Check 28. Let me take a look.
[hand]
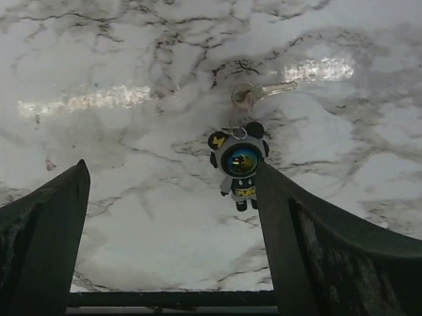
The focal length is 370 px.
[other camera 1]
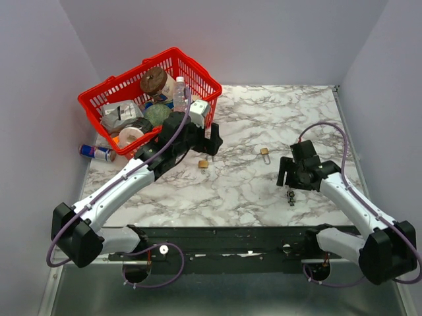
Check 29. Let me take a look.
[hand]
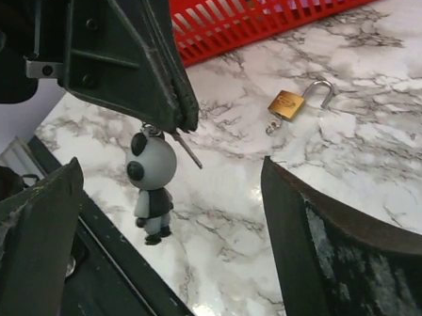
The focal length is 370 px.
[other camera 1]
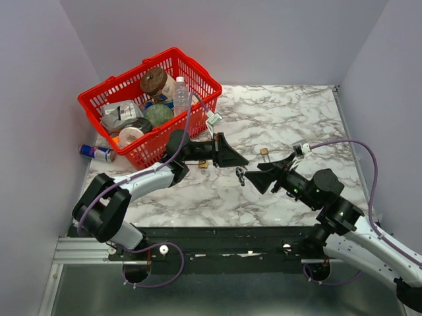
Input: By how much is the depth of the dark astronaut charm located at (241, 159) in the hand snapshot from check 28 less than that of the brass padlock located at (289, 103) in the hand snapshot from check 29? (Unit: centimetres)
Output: 25.8 cm
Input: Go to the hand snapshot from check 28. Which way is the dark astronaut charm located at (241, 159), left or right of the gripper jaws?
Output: Right
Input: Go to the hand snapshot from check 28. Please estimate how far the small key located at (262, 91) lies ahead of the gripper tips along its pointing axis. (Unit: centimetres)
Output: ~5.9 cm
